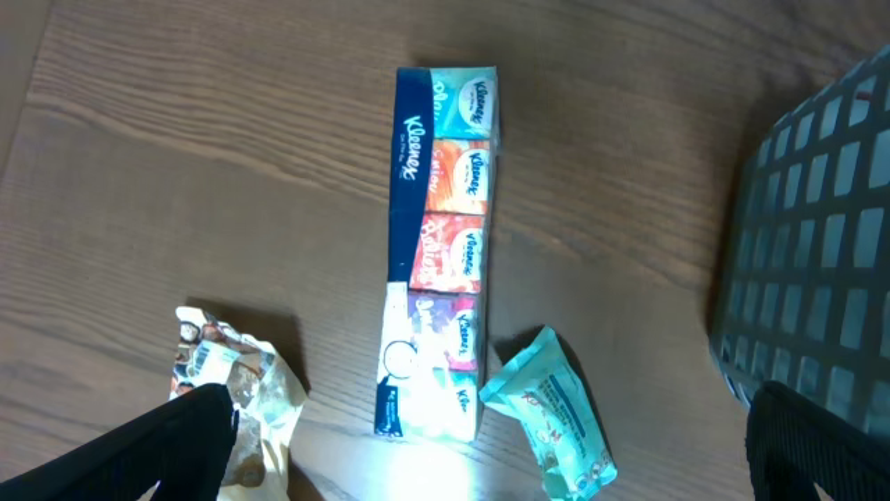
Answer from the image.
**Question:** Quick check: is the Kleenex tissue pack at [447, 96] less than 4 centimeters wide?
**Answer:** No

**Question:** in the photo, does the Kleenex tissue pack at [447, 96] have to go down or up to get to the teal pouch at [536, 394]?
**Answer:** Down

